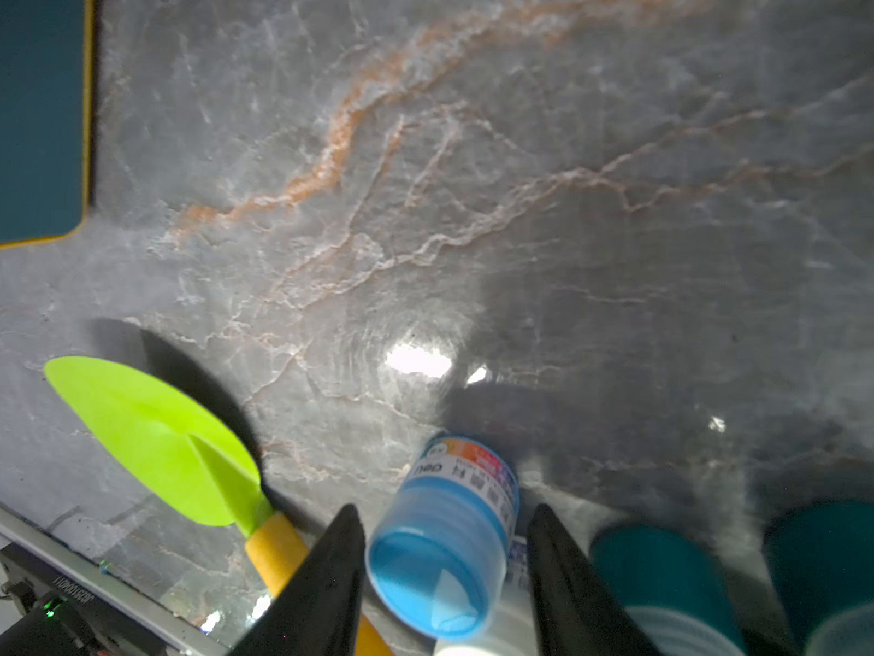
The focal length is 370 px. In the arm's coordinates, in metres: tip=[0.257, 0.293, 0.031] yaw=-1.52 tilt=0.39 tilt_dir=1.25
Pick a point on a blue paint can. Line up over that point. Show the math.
Blue paint can: at (443, 557)
Going straight down, the gripper lands at: (444, 529)
Offset right in the image ≈ 0.004 m
Offset up in the image ≈ 0.005 m, after correcting for the viewing angle (in raw pixels, the point is below the landing spot)
Image right, in the arm's axes = (cos(yaw), sin(yaw)) = (cos(-1.52), sin(-1.52)) = (0.051, -0.999)
Image up, in the arm's axes = (-sin(yaw), cos(yaw)) = (0.999, 0.051)
Move = offset right * image right + offset up * image up = 0.004 * (0.051, -0.999) + 0.005 * (0.999, 0.051) = (0.005, -0.004) m
New position = tip + move = (0.257, 0.293) + (0.005, -0.004) = (0.262, 0.289) m
Length of the move = sqrt(0.005^2 + (-0.004)^2) = 0.006 m
Lined up before the move (within 0.02 m)? 0.006 < 0.02, so yes
